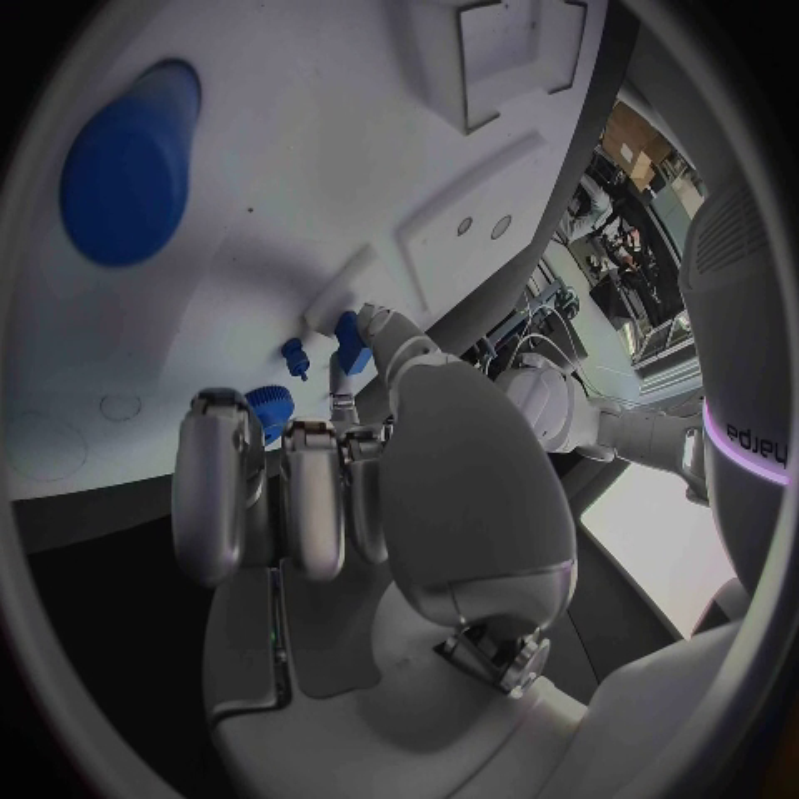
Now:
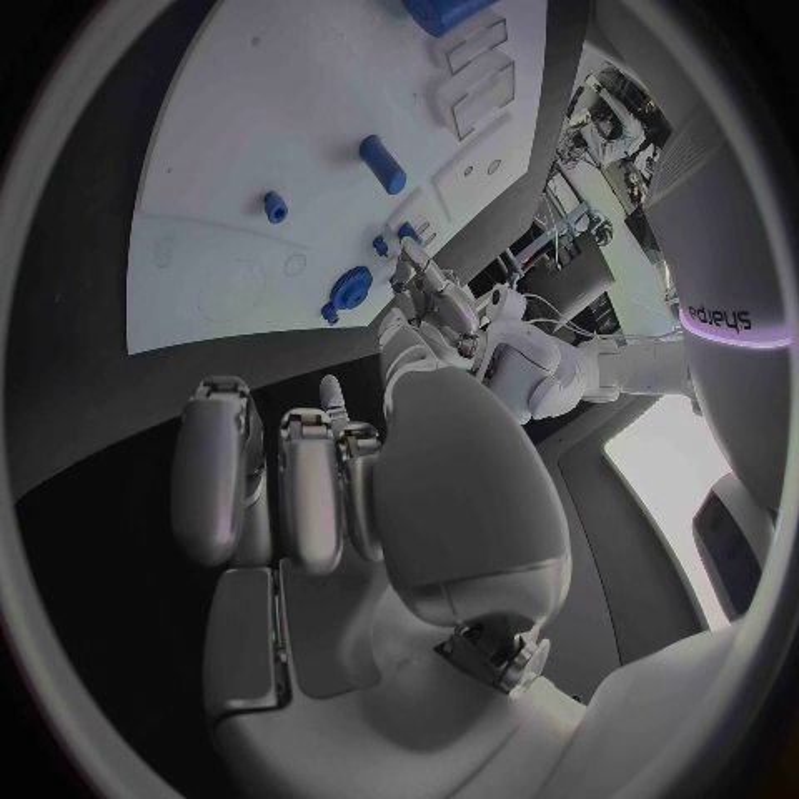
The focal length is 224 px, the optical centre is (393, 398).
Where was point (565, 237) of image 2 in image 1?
[537, 315]
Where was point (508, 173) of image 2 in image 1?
[511, 242]
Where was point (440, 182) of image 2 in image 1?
[412, 239]
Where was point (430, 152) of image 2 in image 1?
[394, 165]
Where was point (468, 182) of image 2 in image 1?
[460, 247]
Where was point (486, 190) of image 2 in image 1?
[481, 265]
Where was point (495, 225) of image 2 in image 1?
[479, 312]
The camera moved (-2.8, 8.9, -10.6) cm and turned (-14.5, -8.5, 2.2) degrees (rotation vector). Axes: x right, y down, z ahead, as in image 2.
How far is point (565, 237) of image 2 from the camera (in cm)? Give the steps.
Match in image 1: (537, 315)
Lens distortion: too large to triangulate
Estimated depth ≈ 112.7 cm
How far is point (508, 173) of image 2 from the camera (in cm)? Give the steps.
Match in image 1: (511, 242)
Lens distortion: too large to triangulate
Estimated depth ≈ 24.2 cm
